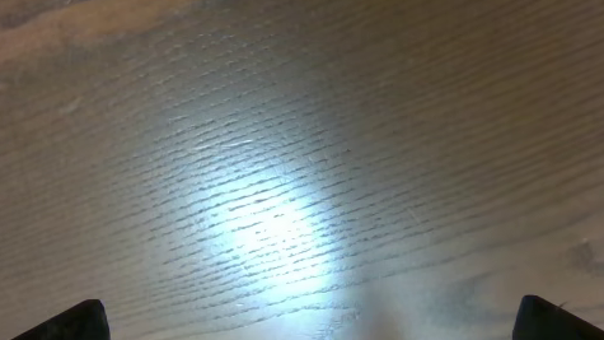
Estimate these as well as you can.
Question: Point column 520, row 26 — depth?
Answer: 17.6 centimeters.

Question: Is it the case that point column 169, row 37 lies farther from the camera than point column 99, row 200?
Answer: No.

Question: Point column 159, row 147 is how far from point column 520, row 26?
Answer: 17.0 centimeters.

